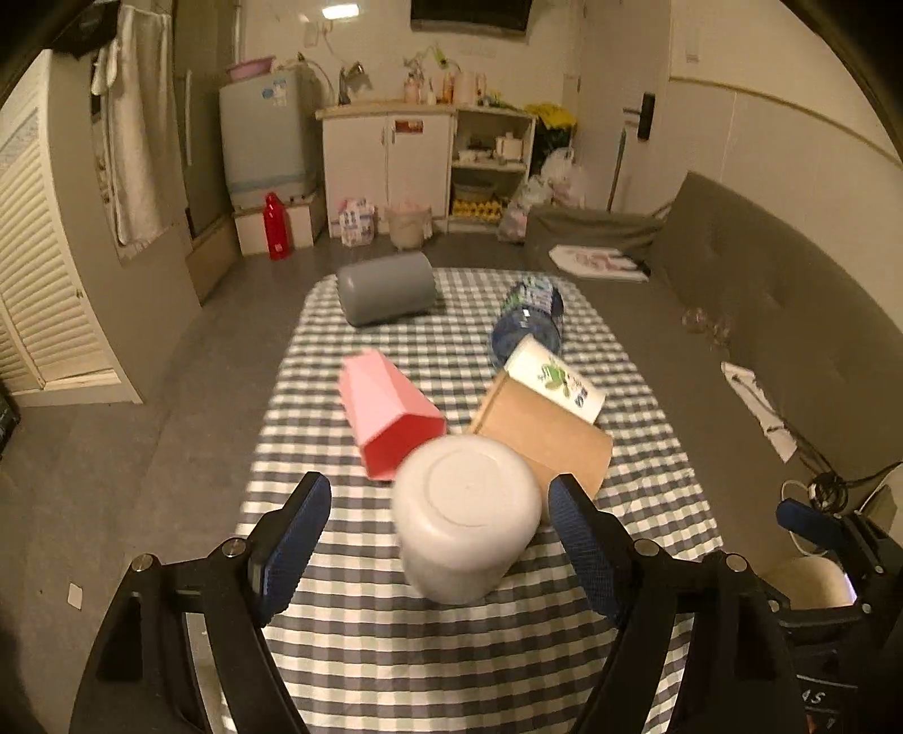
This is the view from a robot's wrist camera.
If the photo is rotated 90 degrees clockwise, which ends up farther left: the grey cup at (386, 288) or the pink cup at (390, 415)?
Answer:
the pink cup
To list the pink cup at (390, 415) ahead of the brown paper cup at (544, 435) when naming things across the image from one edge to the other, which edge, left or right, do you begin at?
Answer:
left
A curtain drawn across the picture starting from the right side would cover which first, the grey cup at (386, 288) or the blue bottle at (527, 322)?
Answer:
the blue bottle
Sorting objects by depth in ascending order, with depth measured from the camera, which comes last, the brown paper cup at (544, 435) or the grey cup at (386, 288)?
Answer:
the grey cup
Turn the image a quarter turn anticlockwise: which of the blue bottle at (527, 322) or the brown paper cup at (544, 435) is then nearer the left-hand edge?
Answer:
the blue bottle
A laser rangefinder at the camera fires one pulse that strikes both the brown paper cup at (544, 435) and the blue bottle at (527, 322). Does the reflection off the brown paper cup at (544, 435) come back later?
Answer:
no
